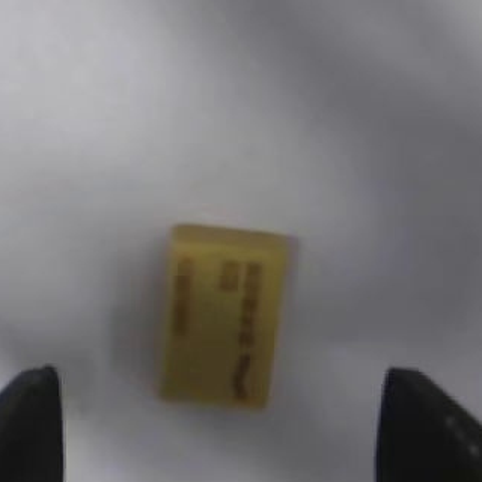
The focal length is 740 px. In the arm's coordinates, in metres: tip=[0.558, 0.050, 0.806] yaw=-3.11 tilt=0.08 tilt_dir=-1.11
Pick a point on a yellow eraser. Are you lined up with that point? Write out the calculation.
Yellow eraser: at (226, 273)
Where the gripper would land: (217, 357)
Offset right in the image ≈ 0.002 m
Offset up in the image ≈ 0.017 m
Image right, in the arm's axes = (cos(yaw), sin(yaw)) = (cos(-3.11), sin(-3.11)) = (-1.000, -0.032)
Image up, in the arm's axes = (-sin(yaw), cos(yaw)) = (0.032, -1.000)
Move = offset right · image right + offset up · image up = 0.002 · (-1.000, -0.032) + 0.017 · (0.032, -1.000) = (-0.001, -0.017) m
Target = tip + move = (0.558, 0.050) + (-0.001, -0.017) = (0.557, 0.033) m
Distance to move = √((-0.001)² + (-0.017)²) = 0.017 m
Lined up (within 0.02 m)? 0.017 < 0.02, so yes
